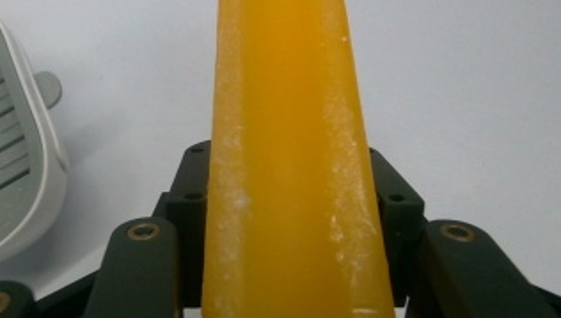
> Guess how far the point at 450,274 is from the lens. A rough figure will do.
Roughly 0.07 m
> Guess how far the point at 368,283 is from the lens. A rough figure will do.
Roughly 0.07 m
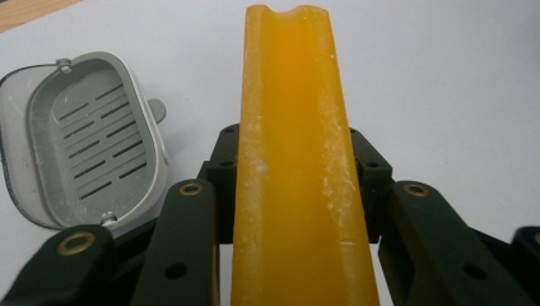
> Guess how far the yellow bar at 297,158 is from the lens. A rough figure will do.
Roughly 0.08 m
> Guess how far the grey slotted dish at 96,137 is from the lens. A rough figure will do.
Roughly 0.20 m
